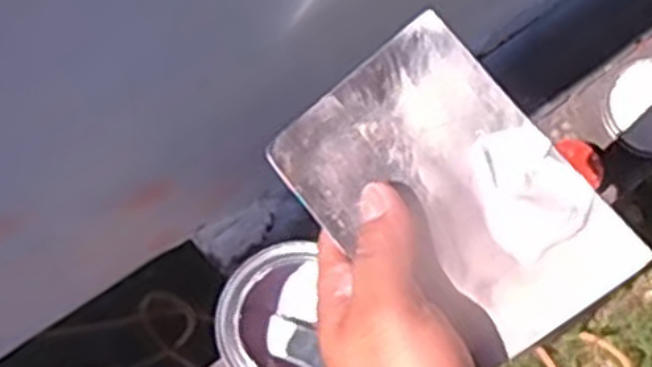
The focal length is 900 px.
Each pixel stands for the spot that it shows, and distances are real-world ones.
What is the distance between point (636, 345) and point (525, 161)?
1.079 meters

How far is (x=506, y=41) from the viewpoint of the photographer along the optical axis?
80.8cm

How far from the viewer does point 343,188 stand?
37.6 cm

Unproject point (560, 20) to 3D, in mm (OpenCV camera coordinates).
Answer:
(220, -153, 833)

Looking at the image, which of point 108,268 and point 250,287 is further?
point 108,268

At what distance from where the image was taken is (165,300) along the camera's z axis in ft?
4.636

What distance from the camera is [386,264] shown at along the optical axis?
1.115ft

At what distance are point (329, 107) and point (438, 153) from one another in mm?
50

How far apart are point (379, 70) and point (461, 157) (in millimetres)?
52

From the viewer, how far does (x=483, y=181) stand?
37.1 centimetres

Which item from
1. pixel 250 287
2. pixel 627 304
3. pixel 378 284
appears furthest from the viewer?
pixel 627 304

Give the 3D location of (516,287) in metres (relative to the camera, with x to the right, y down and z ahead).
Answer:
(0.078, 0.042, 0.364)

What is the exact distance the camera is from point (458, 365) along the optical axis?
1.067 feet

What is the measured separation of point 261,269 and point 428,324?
1.028ft

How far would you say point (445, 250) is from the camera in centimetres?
37.0

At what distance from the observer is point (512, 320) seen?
36.1cm

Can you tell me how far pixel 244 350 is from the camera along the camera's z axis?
0.608 metres

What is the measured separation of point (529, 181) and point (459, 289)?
0.054 meters

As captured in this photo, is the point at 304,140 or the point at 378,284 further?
the point at 304,140

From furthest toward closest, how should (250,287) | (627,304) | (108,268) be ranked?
(627,304) > (108,268) > (250,287)

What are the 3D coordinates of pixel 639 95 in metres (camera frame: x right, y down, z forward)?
(0.278, -0.078, 0.781)

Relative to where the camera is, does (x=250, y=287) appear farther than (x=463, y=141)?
Yes

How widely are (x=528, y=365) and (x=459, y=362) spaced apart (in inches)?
41.85
